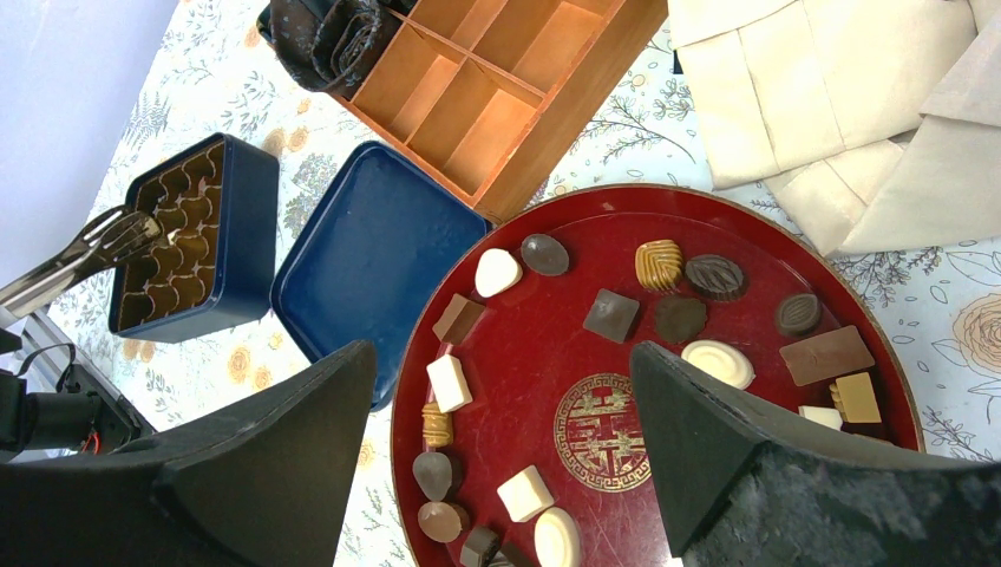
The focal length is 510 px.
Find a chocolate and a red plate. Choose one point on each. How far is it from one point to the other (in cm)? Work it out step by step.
Chocolate: pixel (714, 277), depth ~ 28.6 cm
Red plate: pixel (547, 418), depth ~ 33.1 cm
Gap in the image plane ~ 12.8 cm
Depth gap = 33.1 - 28.6 = 4.5 cm
Total distance = sqrt(gap in the image plane**2 + depth gap**2) = sqrt(12.8**2 + 4.5**2) = 13.6 cm
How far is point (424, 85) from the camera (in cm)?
45.2
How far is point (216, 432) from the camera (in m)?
0.079
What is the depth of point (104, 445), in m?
0.571
